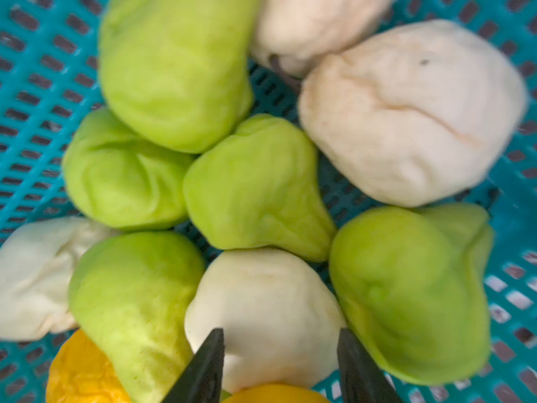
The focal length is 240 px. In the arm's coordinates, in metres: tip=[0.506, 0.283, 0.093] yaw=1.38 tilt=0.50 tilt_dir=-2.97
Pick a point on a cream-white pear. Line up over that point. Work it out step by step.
Cream-white pear: pixel (262, 308)
Spot straight below the gripper: (281, 341)
Error right in the picture: about -0.007 m
Error up in the picture: about 0.014 m
Picture right, in the arm's axes = (cos(yaw), sin(yaw)) = (cos(1.38), sin(1.38)) = (0.190, 0.982)
Picture up, in the arm's axes = (-sin(yaw), cos(yaw)) = (-0.982, 0.190)
Move = error right * picture right + error up * picture up = -0.007 * (0.190, 0.982) + 0.014 * (-0.982, 0.190) = (-0.015, -0.004) m
New position = tip + move = (0.506, 0.283) + (-0.015, -0.004) = (0.491, 0.279) m
Distance to move = sqrt((-0.015)^2 + (-0.004)^2) = 0.016 m
Lined up before moving (within 0.02 m)? 0.016 < 0.02, so yes
